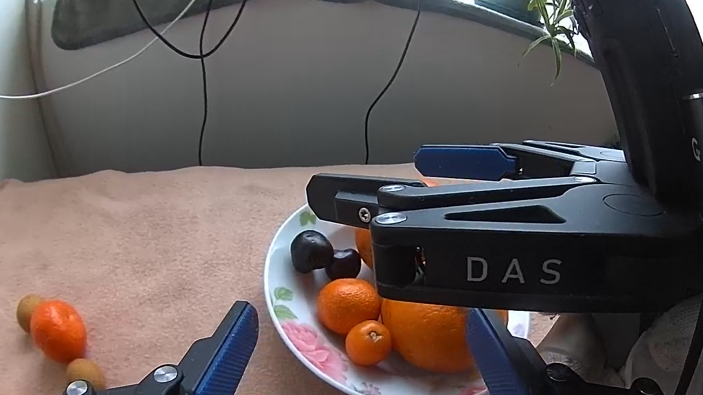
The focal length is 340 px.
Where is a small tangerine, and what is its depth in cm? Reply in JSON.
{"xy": [368, 342], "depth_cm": 16.3}
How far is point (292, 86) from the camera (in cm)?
40.7
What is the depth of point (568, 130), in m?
0.63
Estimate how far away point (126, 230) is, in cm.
22.7
